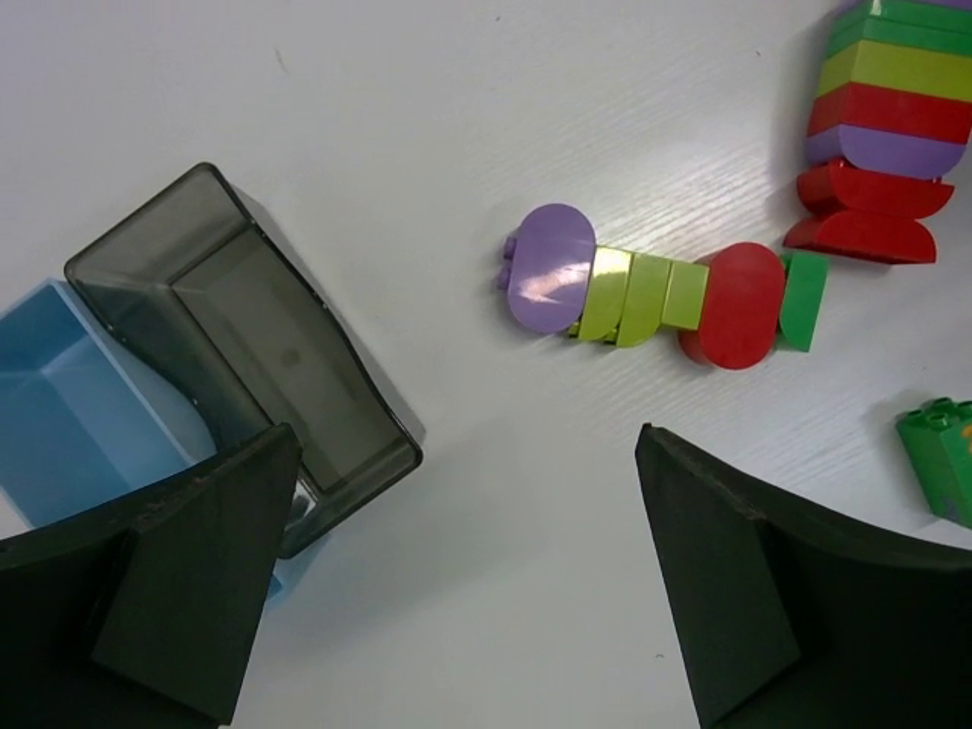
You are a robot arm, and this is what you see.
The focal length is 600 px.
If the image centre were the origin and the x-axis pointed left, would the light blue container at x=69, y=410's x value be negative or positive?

Positive

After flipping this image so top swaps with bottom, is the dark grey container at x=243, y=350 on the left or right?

Left

